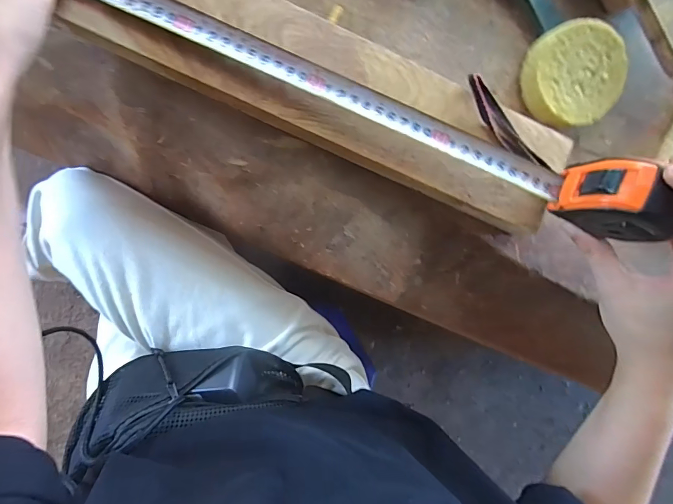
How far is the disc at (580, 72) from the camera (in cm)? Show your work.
Opposite edges: (573, 18), (573, 127)
Actual size: about 9.1 cm
Size in the image = 127 - 18 = 109 px
Focal length: about 380 px
Depth = focal length * actual size / size in the image = 380 * 9.1 / 109 = 31.7 cm
